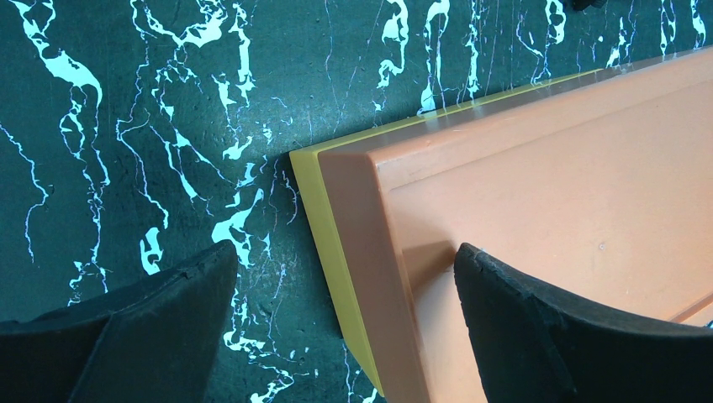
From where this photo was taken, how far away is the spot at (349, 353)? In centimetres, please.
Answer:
30.6
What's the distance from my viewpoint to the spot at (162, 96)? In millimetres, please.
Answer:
231
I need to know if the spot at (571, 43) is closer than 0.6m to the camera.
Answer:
Yes.
